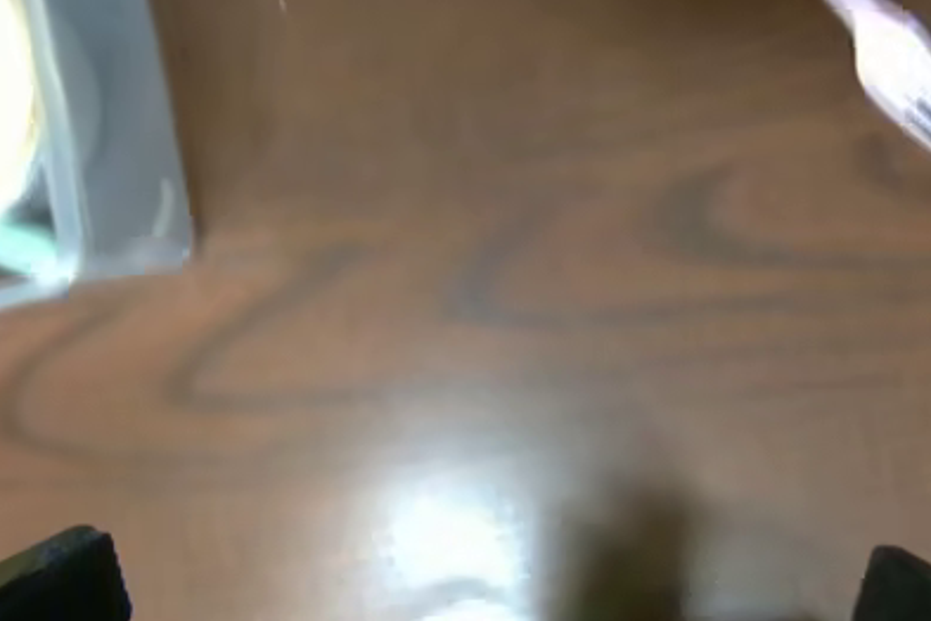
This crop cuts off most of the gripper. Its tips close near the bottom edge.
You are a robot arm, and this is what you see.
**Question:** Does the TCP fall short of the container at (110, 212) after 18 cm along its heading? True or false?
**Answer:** true

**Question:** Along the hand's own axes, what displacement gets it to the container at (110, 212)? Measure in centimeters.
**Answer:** You'd move 17.0 cm left, 2.9 cm down and 26.6 cm forward.

